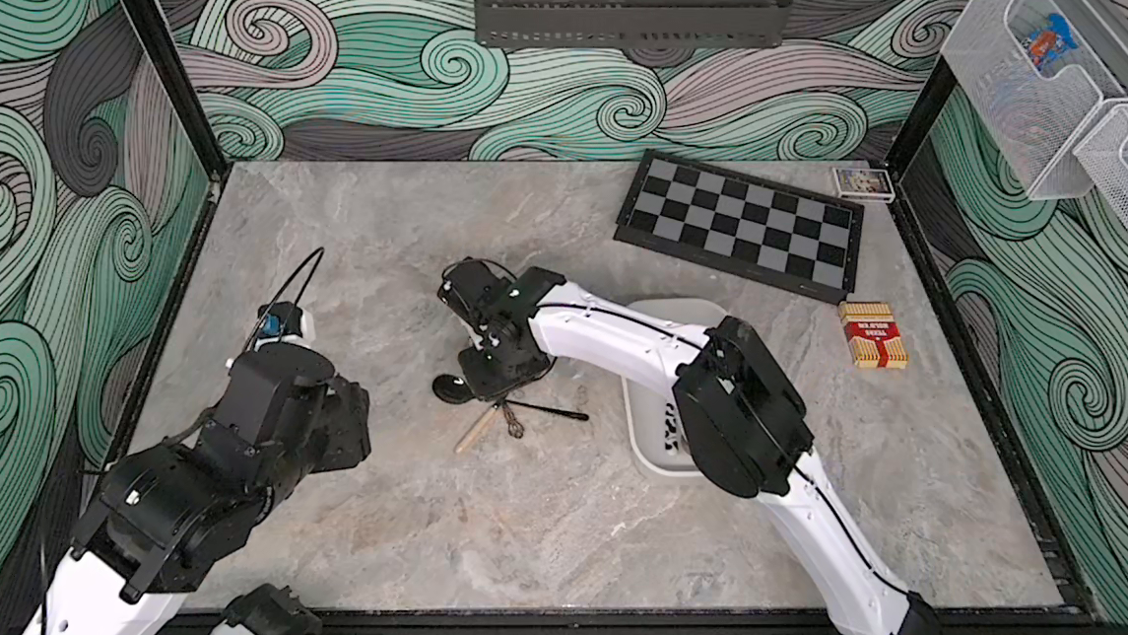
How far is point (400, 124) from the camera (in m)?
1.247
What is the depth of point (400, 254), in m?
1.120
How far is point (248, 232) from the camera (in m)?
1.147
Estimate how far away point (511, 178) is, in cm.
122.6
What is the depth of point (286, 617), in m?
0.664
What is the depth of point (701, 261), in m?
1.079
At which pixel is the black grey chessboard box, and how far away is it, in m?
(699, 212), 1.120 m
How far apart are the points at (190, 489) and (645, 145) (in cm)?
94.1
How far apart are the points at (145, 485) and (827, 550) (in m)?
0.538
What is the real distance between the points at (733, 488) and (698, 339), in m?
0.125
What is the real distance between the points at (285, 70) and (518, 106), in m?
0.379
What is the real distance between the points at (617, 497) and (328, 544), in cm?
34.7
